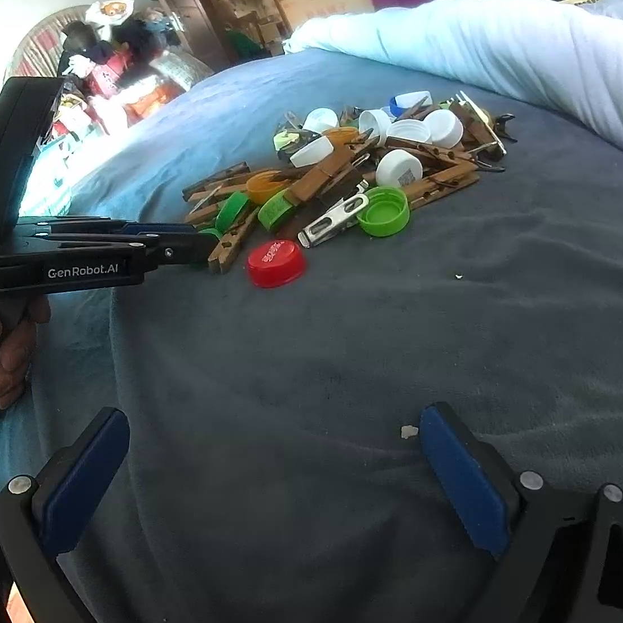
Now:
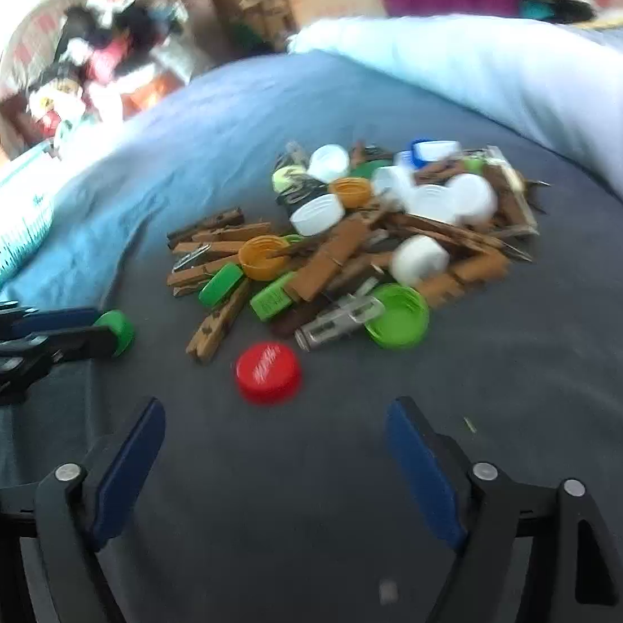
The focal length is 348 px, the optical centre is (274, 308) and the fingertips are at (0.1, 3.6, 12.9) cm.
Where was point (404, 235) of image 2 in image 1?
[385, 153]
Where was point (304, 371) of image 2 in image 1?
[308, 260]
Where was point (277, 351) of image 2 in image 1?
[282, 243]
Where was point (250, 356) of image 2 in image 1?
[260, 250]
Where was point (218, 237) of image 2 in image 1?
[227, 182]
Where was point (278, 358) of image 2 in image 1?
[283, 246]
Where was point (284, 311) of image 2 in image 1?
[286, 216]
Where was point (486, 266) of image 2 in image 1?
[458, 171]
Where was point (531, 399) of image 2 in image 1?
[510, 254]
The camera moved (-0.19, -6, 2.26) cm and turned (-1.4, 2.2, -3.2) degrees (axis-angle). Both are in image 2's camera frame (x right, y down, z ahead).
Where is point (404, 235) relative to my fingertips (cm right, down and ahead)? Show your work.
Same point in image 1: (385, 153)
Lens distortion: too large to triangulate
Depth by eye ≈ 17.5 cm
Right of the camera ≈ 7.0 cm
Down from the camera ≈ -3.9 cm
Offset = (right, down, depth) − fingertips = (7.0, -3.9, 17.5) − (0.1, 3.6, 12.9) = (6.9, -7.5, 4.6) cm
Would the fingertips close on that exact spot? no
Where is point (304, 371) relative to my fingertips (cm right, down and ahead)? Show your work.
Same point in image 1: (308, 260)
Lens distortion: small
With the camera's turn undone = (308, 260) rotated by (1.4, -2.2, 3.2) degrees = (298, 253)
Parallax in y = 253 − 371 = -118 px
Pixels from centre = 253 − 308 = -55 px
Depth = (focal length × move down − pixels from centre × move ahead) ÷ parallax = (348 × (-6) − (-55) × 2.26) ÷ (-118) = (-2088 − (-124.3)) ÷ (-118) = -1963.7 ÷ (-118) = 16.6 cm
Right of the camera = (x − centre x) × depth ÷ focal length = (304 − 274) × 16.6 ÷ 348 = 1.4 cm
Down from the camera = (y − centre y) × depth ÷ focal length = (371 − 308) × 16.6 ÷ 348 = 3.0 cm
Offset = (right, down, depth) − fingertips = (1.4, 3.0, 16.6) − (0.1, 3.6, 12.9) = (1.3, -0.6, 3.7) cm
Would the fingertips close on that exact spot? no
